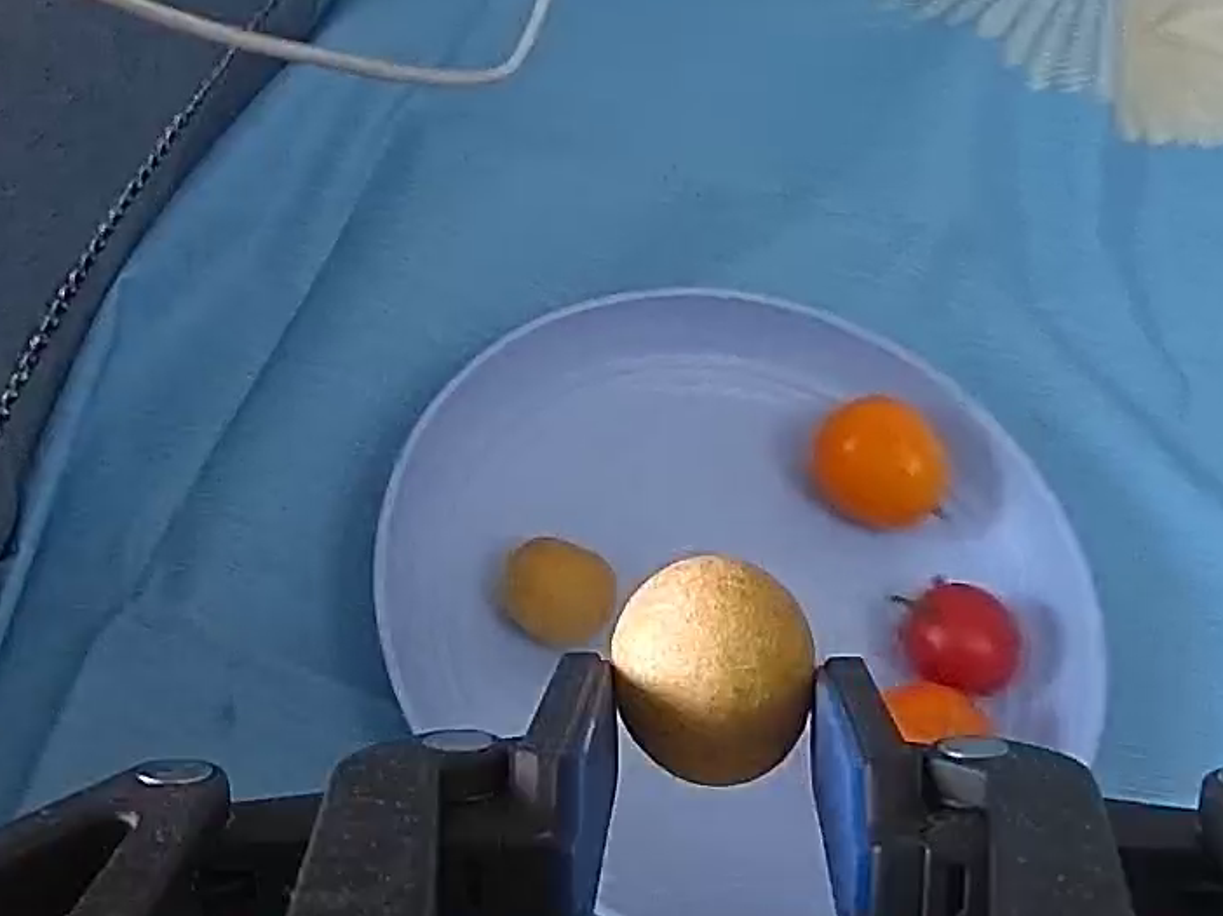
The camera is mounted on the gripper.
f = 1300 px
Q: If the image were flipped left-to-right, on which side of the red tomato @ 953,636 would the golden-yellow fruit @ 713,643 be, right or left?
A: right
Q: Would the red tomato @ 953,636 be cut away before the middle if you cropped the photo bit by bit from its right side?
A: yes
